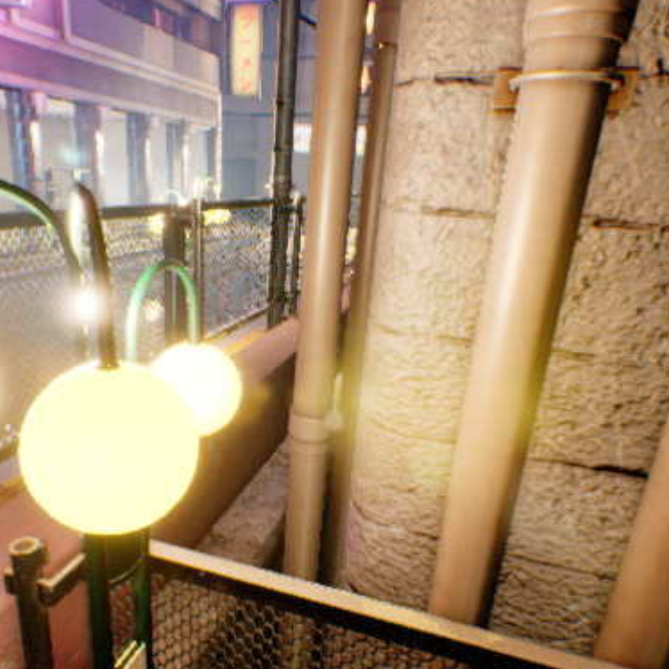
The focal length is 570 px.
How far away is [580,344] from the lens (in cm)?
193

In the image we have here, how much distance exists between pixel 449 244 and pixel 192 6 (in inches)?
969

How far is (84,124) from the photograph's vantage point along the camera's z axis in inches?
712

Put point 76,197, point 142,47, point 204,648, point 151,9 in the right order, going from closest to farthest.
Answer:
point 76,197 → point 204,648 → point 142,47 → point 151,9

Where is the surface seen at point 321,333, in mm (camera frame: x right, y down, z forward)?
(-72, 9, 2589)

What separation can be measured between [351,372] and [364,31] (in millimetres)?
1986

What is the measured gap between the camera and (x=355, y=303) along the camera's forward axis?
12.0 ft

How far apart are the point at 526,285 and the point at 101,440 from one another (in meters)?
1.18

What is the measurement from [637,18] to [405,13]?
67 cm

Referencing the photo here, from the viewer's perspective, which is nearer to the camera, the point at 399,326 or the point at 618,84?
the point at 618,84

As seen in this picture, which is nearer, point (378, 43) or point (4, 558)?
point (4, 558)

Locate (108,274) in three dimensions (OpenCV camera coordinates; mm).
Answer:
(-338, -86, 834)

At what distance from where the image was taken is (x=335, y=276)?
2.54m

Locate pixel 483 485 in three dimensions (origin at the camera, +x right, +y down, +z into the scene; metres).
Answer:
(0.44, 0.46, 1.72)

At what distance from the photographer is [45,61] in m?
15.7

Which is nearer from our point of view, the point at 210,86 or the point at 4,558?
the point at 4,558

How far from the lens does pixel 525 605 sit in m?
2.18

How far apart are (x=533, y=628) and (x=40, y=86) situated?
17740 mm

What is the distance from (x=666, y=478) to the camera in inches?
64.2

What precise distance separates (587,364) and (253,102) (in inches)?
1450

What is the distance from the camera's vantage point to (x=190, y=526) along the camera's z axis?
335cm

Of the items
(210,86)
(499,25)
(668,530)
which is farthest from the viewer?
(210,86)

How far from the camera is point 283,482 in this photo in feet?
14.4
